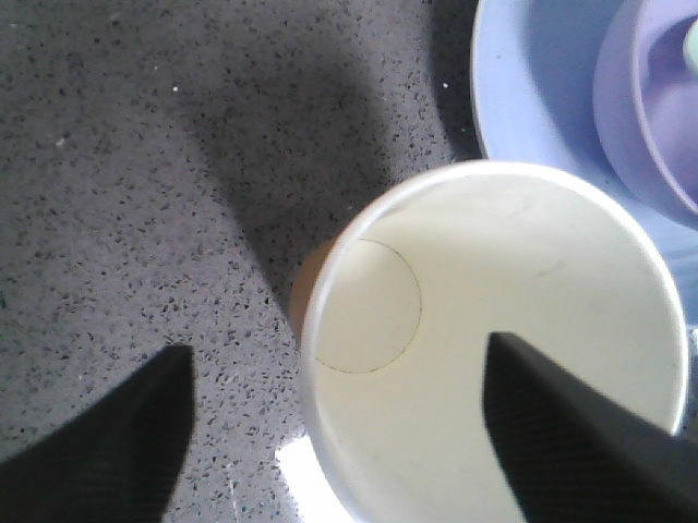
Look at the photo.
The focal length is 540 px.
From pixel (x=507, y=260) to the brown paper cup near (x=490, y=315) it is 2.4 cm.
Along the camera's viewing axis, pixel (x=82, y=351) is 21.5 cm out.
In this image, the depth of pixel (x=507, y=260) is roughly 16.5 cm.
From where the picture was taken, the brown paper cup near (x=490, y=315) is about 18.0 cm away.
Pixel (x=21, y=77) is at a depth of 21.4 cm.
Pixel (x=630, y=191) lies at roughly 25.6 cm from the camera.
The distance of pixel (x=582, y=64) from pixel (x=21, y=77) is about 24.1 cm.
